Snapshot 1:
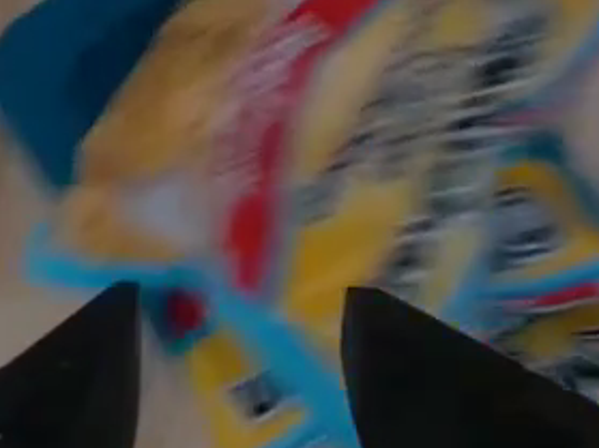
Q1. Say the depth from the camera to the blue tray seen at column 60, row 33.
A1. 22.7 cm.

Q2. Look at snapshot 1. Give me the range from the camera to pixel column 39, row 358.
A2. 7.4 cm.

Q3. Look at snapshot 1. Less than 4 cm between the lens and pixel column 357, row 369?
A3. Nope.

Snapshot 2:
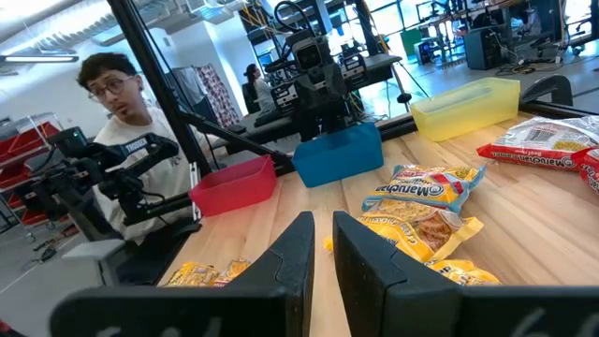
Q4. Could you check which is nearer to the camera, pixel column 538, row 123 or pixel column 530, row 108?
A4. Pixel column 538, row 123.

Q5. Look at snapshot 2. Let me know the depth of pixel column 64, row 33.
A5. 389.8 cm.

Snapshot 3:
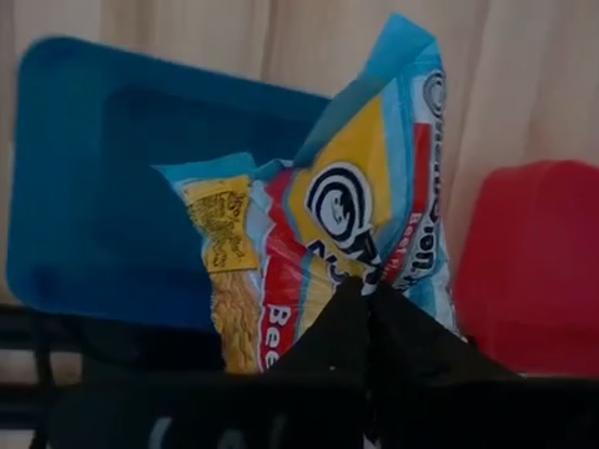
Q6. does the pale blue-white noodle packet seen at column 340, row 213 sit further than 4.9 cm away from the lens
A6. Yep.

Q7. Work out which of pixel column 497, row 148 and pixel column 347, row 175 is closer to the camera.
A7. Pixel column 347, row 175.

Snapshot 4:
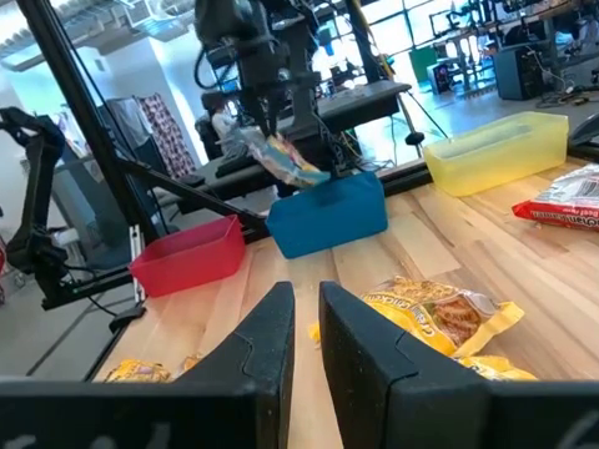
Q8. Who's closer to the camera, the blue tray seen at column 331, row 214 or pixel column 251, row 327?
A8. Pixel column 251, row 327.

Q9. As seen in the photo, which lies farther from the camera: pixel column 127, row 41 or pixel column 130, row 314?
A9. Pixel column 127, row 41.

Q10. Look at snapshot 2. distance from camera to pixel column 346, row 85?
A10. 58.4 cm.

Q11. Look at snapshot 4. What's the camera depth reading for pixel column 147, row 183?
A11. 76.0 cm.

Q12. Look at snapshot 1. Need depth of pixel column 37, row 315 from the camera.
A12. 24.6 cm.

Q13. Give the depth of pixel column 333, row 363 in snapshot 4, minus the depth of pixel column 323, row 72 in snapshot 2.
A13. -45.9 cm.

